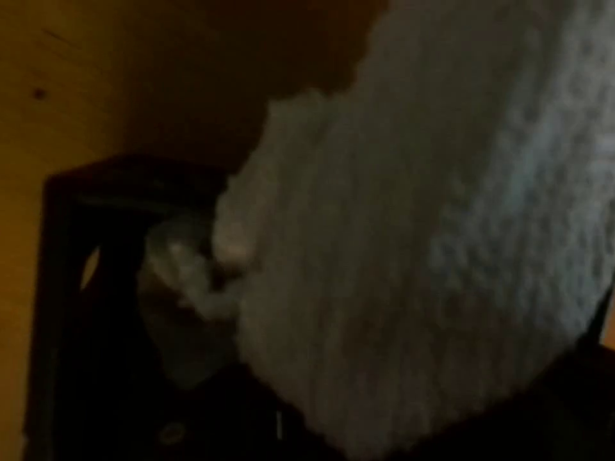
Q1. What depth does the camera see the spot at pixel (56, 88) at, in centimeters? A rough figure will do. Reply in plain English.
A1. The spot at pixel (56, 88) has a depth from the camera of 19 cm.

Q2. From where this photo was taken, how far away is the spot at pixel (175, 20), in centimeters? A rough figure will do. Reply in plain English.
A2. The spot at pixel (175, 20) has a depth from the camera of 20 cm.

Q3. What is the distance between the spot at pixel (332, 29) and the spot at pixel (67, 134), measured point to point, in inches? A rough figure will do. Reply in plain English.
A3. distance from the spot at pixel (332, 29) to the spot at pixel (67, 134) is roughly 5 in

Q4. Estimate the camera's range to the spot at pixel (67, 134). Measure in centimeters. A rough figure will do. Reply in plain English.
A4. The depth of the spot at pixel (67, 134) is 20 cm.

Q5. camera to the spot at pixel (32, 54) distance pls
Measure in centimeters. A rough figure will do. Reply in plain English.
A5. From the lens, the spot at pixel (32, 54) is about 19 cm away.

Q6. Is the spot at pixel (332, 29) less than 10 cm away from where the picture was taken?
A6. nope

